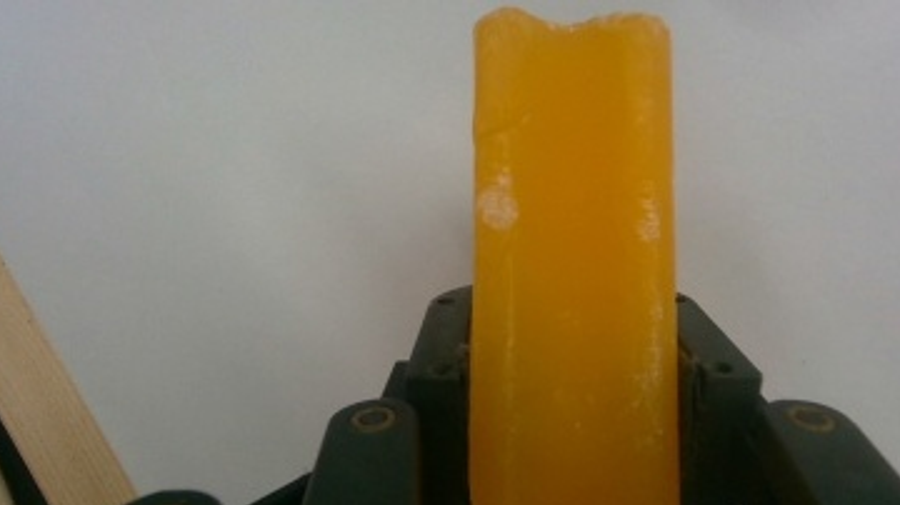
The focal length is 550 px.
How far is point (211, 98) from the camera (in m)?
0.175
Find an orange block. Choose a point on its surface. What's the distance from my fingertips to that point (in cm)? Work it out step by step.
Where the fingertips would meet: pixel (554, 331), depth ≈ 11.2 cm
Orange block: pixel (573, 428), depth ≈ 7.8 cm
Forward = object depth - fingertip depth = 7.8 - 11.2 = -3.4 cm
Right of the fingertips ≈ 0.0 cm
Down from the fingertips ≈ 1.2 cm
Straight-line distance = sqrt(forward^2 + right^2 + down^2) = sqrt((-3.4)^2 + 0.0^2 + 1.2^2) = 3.6 cm
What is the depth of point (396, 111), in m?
0.178
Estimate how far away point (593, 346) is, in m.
0.079
